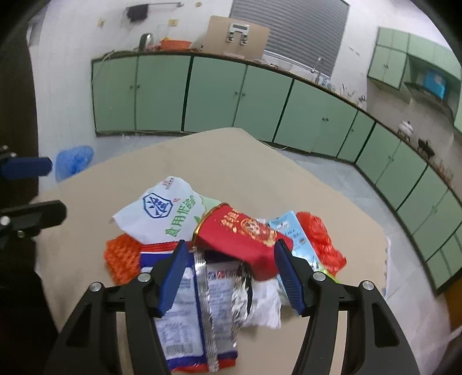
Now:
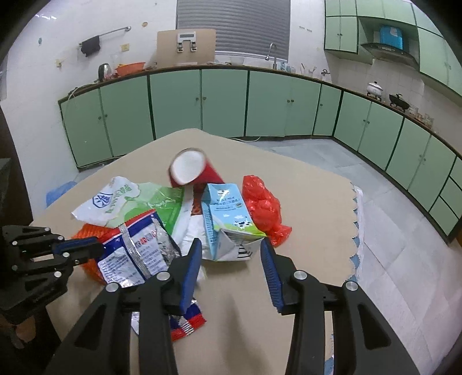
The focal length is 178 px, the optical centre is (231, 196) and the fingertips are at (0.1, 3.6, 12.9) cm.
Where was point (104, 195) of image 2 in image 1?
[158, 199]
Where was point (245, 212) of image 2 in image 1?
[311, 251]
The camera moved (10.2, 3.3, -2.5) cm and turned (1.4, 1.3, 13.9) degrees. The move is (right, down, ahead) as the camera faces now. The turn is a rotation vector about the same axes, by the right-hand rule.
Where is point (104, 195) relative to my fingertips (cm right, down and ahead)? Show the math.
Match in image 1: (158, 199)
Lens distortion: too large to triangulate
Depth ≈ 20.6 cm
Right of the camera ≈ -18.0 cm
Down from the camera ≈ -0.1 cm
Offset = (right, down, depth) − fingertips = (-18.0, -0.1, 20.6) − (0.1, 3.6, 12.9) = (-18.1, -3.7, 7.7) cm
Is that point where the fingertips would close? no
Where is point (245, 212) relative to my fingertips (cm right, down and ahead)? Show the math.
Match in image 1: (311, 251)
Lens distortion: too large to triangulate
Depth ≈ 21.5 cm
Right of the camera = (x − centre x) × depth / focal length = (245 − 231) × 21.5 / 178 = 1.7 cm
Down from the camera = (y − centre y) × depth / focal length = (212 − 196) × 21.5 / 178 = 1.9 cm
Offset = (right, down, depth) − fingertips = (1.7, 1.9, 21.5) − (0.1, 3.6, 12.9) = (1.6, -1.7, 8.6) cm
Is that point where the fingertips would close? no
